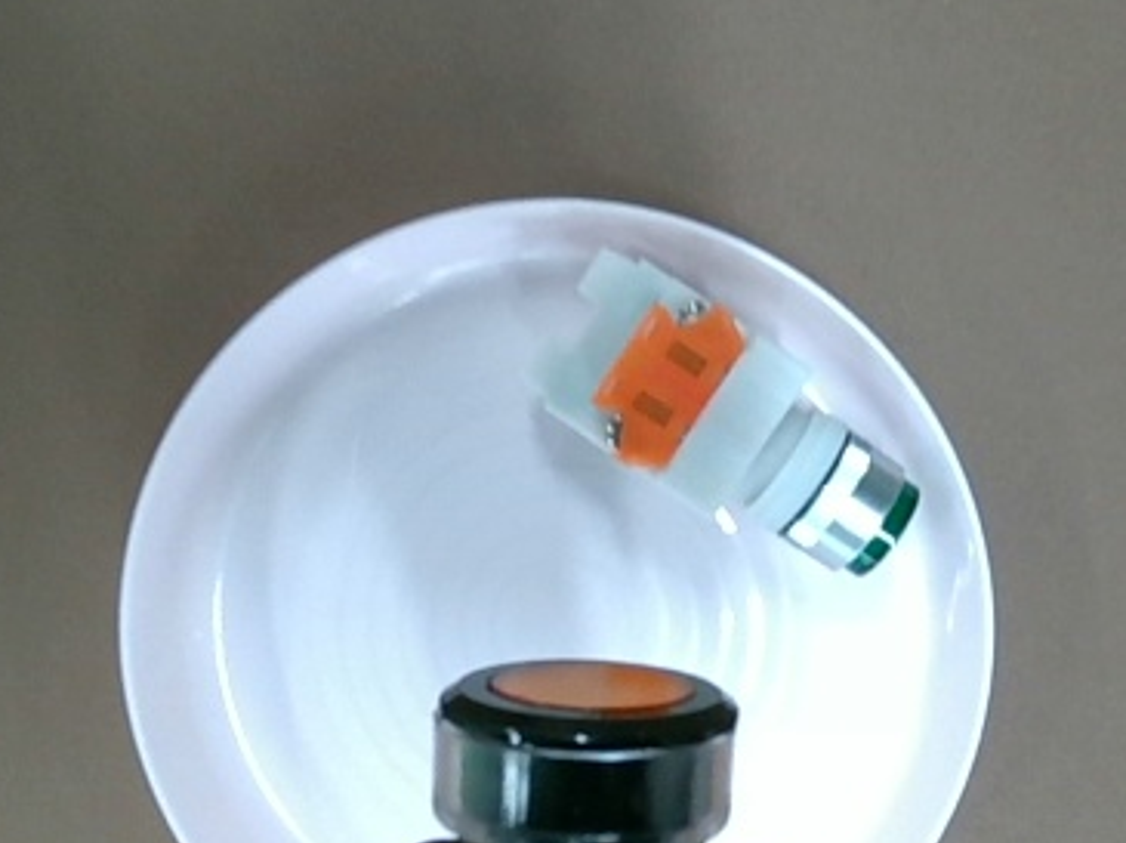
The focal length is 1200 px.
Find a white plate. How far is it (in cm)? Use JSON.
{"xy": [371, 523], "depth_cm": 26.2}
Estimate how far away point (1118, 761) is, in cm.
27.7
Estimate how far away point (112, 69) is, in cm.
25.4
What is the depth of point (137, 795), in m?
0.271
